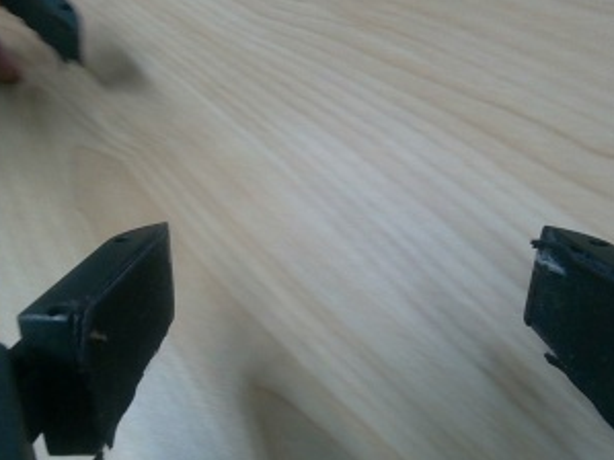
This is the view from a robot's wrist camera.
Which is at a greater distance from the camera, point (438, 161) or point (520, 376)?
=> point (438, 161)
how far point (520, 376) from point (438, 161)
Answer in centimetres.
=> 7.3
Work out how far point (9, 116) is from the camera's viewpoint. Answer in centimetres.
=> 20.0
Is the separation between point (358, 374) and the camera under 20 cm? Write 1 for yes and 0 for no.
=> 1
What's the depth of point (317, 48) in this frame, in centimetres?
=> 19.8
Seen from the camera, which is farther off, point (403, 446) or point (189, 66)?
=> point (189, 66)
